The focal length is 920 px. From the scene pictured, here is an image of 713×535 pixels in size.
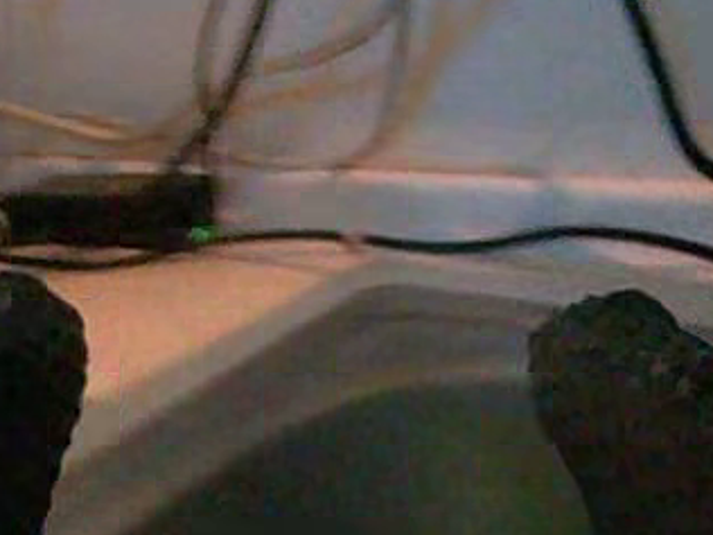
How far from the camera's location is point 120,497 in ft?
0.91

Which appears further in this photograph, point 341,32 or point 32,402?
point 341,32

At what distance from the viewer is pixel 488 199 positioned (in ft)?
1.43

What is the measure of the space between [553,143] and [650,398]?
0.34 m

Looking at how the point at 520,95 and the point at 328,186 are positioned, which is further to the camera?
the point at 328,186

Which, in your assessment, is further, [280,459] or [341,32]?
[341,32]

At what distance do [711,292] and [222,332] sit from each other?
200mm

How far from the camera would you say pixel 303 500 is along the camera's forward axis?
31.9cm

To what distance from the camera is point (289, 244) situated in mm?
485

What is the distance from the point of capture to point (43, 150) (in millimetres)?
602

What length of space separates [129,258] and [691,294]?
11.11 inches

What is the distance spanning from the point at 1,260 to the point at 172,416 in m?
0.24

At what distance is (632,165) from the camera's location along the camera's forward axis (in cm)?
39.7

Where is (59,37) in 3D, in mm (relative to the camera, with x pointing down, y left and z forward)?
(-146, 189, 556)

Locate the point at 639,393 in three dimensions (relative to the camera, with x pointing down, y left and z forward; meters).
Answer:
(0.012, -0.026, 0.086)

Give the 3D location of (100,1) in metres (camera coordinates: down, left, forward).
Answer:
(-0.158, 0.153, 0.523)

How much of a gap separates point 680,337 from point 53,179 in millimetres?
544

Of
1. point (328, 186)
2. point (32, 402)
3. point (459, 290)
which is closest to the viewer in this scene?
point (32, 402)

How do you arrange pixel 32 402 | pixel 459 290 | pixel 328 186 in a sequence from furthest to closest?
pixel 328 186, pixel 459 290, pixel 32 402

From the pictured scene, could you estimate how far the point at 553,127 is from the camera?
40.9 centimetres

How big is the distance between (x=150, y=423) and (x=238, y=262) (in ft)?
0.54

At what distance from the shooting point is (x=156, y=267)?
479 mm

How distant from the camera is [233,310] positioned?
0.41 metres
